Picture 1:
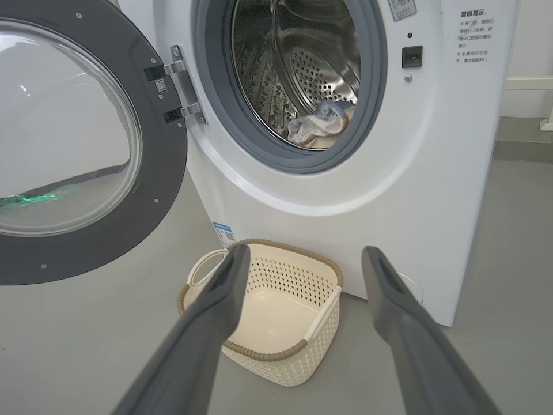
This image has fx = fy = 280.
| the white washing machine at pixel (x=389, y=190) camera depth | 15in. |
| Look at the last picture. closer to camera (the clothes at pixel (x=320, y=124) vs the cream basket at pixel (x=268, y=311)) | The clothes. |
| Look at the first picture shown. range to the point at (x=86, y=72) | 16in. |
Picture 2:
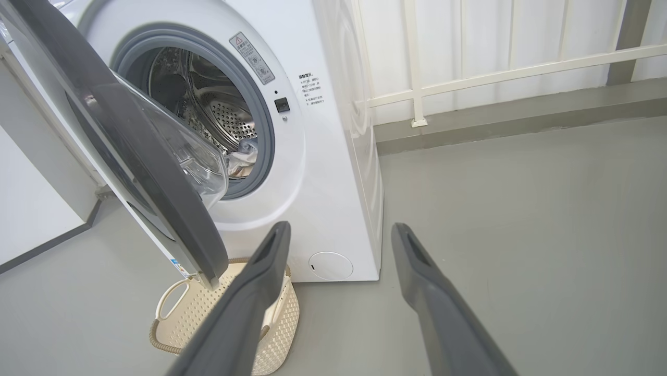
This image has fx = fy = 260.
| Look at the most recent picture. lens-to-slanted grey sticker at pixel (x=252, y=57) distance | 15in. |
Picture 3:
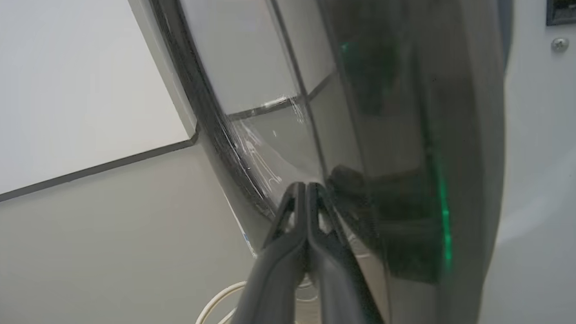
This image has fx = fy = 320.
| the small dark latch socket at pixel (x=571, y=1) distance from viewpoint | 6in. |
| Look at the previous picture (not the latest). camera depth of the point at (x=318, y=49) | 14in. |
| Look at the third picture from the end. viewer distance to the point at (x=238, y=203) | 24in. |
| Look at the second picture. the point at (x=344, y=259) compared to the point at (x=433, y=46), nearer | The point at (x=344, y=259). |
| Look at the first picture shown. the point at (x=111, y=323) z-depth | 27in. |
